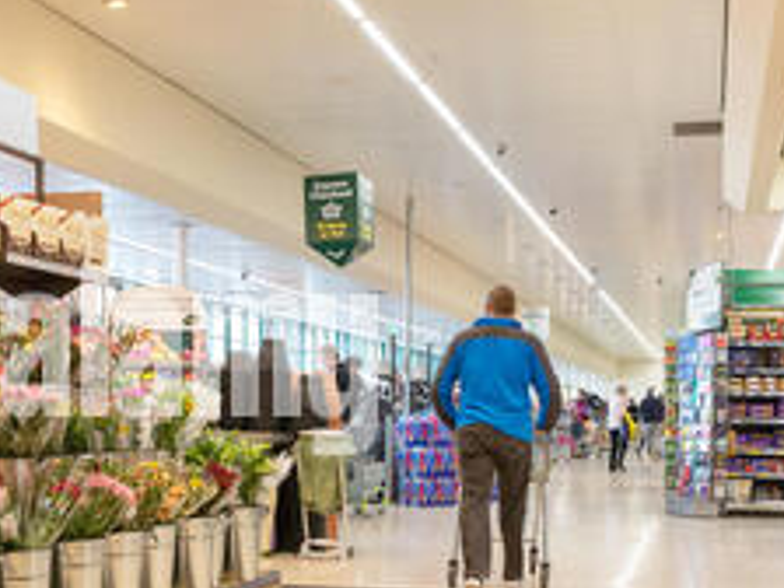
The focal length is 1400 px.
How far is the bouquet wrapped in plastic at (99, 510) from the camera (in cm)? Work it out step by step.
Opposite edges: (69, 510), (137, 510)
Real span ≈ 22.6 cm
Span in the image = 137 − 69 = 68 px
Distance = focal length × real span ÷ span in the image = 1400 × 22.6 ÷ 68 = 465.3 cm
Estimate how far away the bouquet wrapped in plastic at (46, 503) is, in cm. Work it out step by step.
Opposite edges: (41, 460), (41, 547)
Real span ≈ 27.2 cm
Span in the image = 547 − 460 = 87 px
Distance = focal length × real span ÷ span in the image = 1400 × 27.2 ÷ 87 = 437.7 cm
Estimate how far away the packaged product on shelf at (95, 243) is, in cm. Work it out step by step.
Opposite edges: (94, 213), (98, 269)
Real span ≈ 25.1 cm
Span in the image = √((98 − 94)² + (269 − 213)²) = 56 px
Distance = focal length × real span ÷ span in the image = 1400 × 25.1 ÷ 56 = 627.5 cm
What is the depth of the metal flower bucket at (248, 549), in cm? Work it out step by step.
Opposite edges: (246, 506), (246, 582)
Real span ≈ 34.9 cm
Span in the image = 582 − 506 = 76 px
Distance = focal length × real span ÷ span in the image = 1400 × 34.9 ÷ 76 = 642.9 cm
